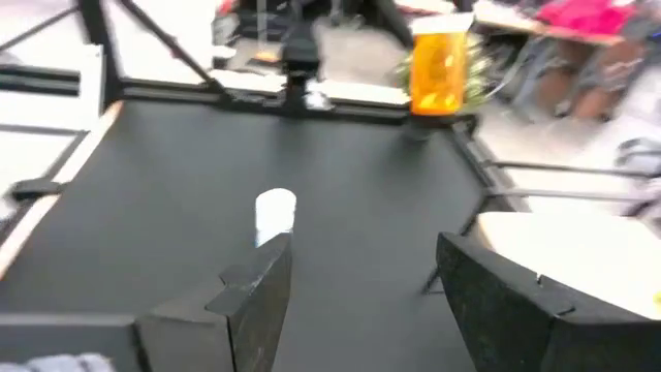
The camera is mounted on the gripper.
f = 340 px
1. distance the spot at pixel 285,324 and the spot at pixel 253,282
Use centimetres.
34.2 cm
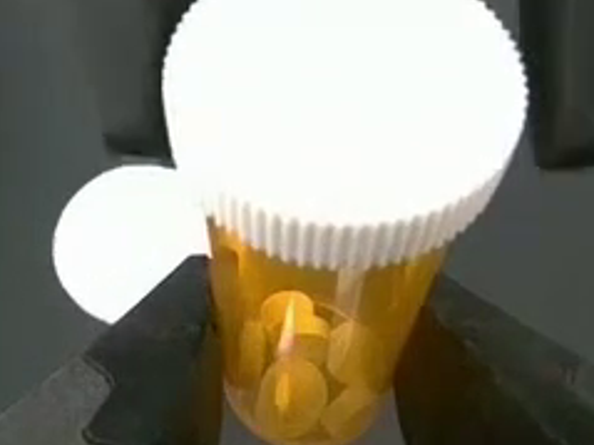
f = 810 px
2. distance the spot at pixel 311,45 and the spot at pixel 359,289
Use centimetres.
2.1 cm
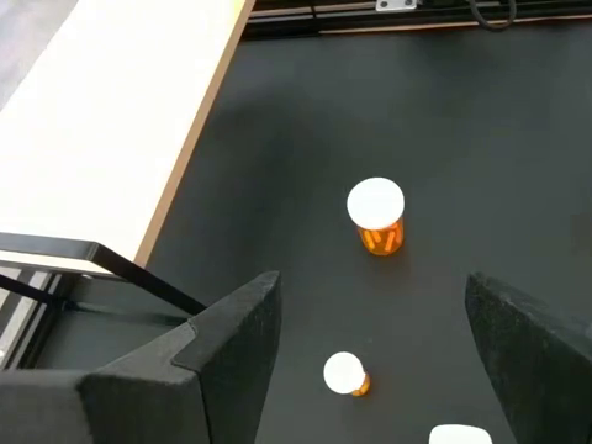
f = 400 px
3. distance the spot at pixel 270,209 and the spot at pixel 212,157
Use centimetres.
11.2 cm
